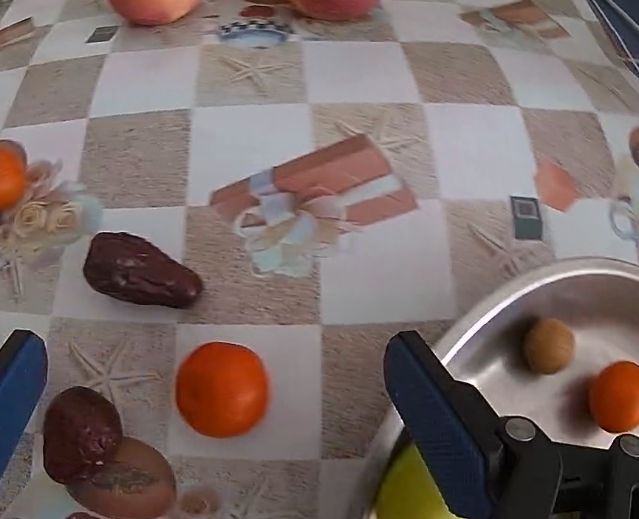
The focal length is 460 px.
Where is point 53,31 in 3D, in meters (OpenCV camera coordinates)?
(-0.204, -0.181, 0.279)

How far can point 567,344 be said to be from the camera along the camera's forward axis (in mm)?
188

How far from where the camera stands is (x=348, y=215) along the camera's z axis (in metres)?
0.23

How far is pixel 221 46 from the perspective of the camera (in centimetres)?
26.8

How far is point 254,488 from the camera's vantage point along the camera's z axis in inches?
6.97

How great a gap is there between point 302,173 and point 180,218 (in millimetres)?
67

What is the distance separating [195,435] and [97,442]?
4.4 cm

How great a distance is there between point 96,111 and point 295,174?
0.431 feet

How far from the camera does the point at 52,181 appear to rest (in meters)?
0.22

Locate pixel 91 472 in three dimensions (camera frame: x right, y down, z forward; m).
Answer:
(-0.090, 0.094, 0.159)

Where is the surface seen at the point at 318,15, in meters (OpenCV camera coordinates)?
(0.006, -0.164, 0.278)

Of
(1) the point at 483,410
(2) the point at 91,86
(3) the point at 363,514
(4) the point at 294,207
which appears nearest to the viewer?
(1) the point at 483,410

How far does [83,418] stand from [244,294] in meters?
0.09

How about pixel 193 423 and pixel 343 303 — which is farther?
pixel 343 303

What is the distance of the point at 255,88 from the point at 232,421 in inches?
7.30

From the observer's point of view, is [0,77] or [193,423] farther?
[0,77]

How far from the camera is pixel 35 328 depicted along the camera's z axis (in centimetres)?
19.4

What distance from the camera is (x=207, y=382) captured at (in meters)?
0.16

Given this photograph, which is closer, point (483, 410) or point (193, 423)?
point (483, 410)

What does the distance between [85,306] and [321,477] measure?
139mm

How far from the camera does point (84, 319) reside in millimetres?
199

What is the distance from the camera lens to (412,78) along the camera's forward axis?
260 millimetres

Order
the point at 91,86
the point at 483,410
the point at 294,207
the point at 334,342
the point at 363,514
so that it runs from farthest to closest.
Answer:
1. the point at 91,86
2. the point at 294,207
3. the point at 334,342
4. the point at 363,514
5. the point at 483,410
